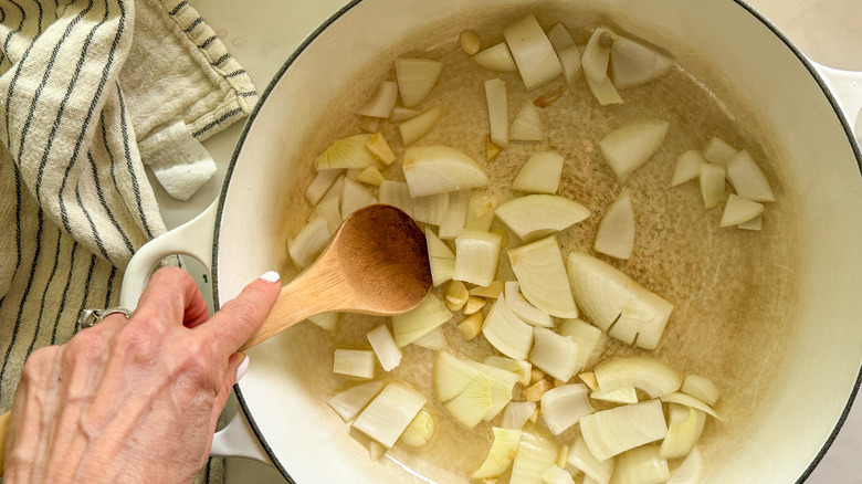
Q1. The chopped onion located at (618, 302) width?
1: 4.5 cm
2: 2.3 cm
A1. 2

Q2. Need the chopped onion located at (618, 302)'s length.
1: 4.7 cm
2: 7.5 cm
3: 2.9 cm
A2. 1

